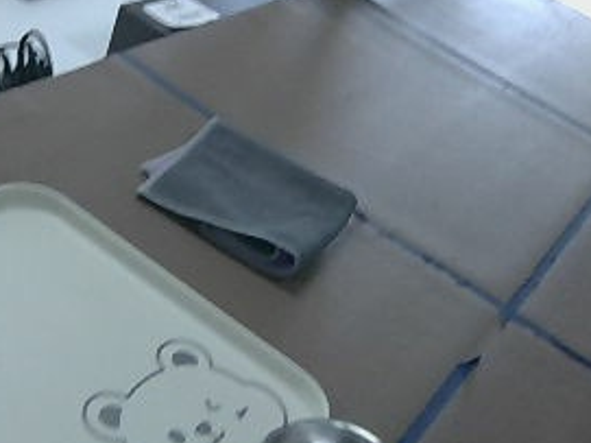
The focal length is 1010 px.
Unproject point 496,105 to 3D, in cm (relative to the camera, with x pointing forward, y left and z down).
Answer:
(109.9, -21.5, -12.4)

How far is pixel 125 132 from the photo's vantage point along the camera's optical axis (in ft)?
2.626

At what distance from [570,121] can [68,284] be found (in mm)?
693

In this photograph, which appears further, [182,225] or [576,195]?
[576,195]

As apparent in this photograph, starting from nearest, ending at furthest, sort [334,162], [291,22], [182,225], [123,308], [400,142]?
[123,308], [182,225], [334,162], [400,142], [291,22]

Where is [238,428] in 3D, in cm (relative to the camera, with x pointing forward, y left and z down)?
(58.0, 3.2, 11.8)

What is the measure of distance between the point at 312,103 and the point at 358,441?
0.822 m

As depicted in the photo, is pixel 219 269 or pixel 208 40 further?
pixel 208 40

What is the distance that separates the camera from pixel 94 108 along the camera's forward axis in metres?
0.812

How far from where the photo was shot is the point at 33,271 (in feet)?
2.057

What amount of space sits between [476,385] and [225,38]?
1.542 ft

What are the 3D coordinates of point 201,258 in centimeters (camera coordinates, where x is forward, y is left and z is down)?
(70.2, 6.5, 2.6)

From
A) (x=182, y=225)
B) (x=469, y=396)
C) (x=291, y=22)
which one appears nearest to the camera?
(x=469, y=396)

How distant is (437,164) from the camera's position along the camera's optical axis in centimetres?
93.8

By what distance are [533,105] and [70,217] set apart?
2.065 ft

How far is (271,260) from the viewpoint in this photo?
710 mm

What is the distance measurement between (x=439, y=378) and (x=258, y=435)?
0.517 feet

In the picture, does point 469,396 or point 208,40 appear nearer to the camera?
point 469,396

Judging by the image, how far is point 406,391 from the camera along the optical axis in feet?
2.170

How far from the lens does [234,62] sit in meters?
0.968

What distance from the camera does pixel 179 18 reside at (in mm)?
1062

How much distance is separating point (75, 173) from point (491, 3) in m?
0.820

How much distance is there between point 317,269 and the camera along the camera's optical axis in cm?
74.0
